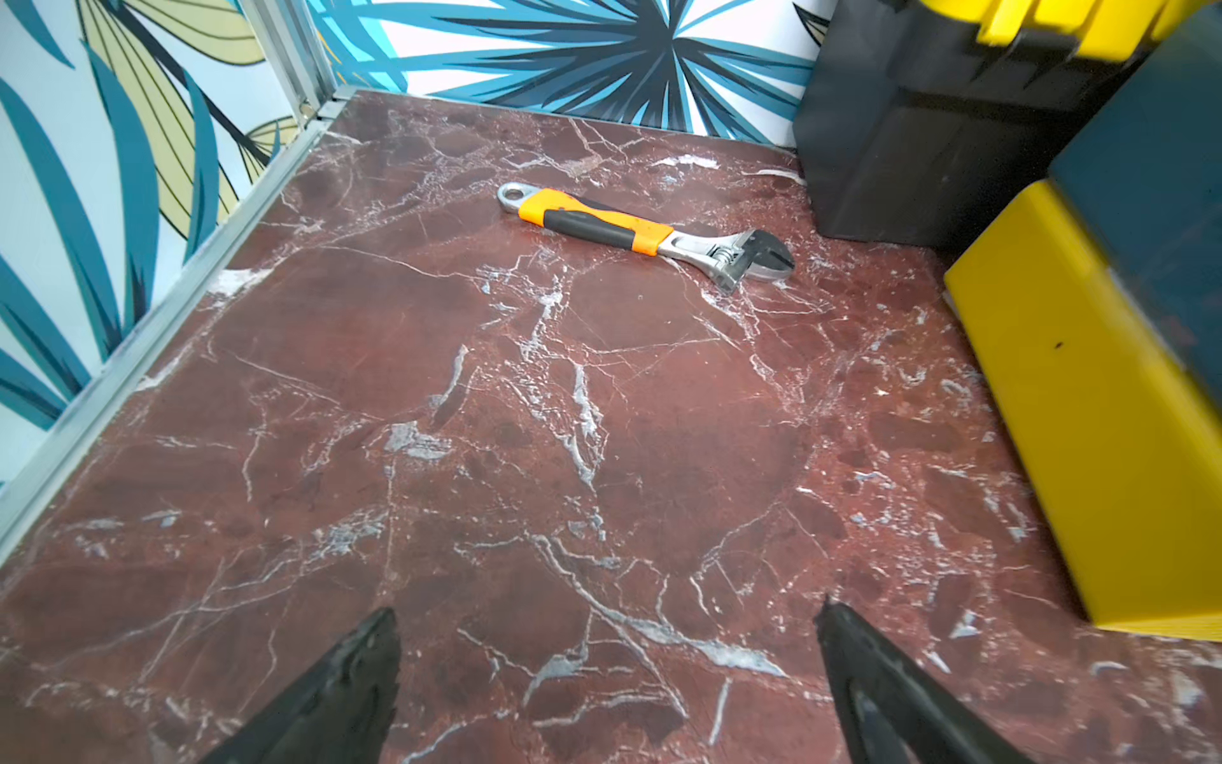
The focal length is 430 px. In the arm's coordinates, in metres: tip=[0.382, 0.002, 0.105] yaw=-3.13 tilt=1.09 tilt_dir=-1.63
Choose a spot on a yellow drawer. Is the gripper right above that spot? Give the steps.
Yellow drawer: pixel (1114, 425)
Spot straight below the gripper: (581, 658)
Gap right in the image: about 0.230 m
Gap up in the image: about 0.079 m
Image right, in the arm's axes = (cos(yaw), sin(yaw)) = (cos(-3.13), sin(-3.13)) = (-1.000, -0.012)
Image up, in the arm's axes = (-sin(yaw), cos(yaw)) = (0.012, -1.000)
Move = gap right * image right + gap up * image up = 0.230 * (-1.000, -0.012) + 0.079 * (0.012, -1.000) = (-0.229, -0.082) m
New position = tip + move = (0.382, 0.002) + (-0.229, -0.082) = (0.153, -0.080) m
Length of the move = sqrt((-0.229)^2 + (-0.082)^2) = 0.243 m
Lined up (within 0.02 m)? 0.243 >= 0.02, so no
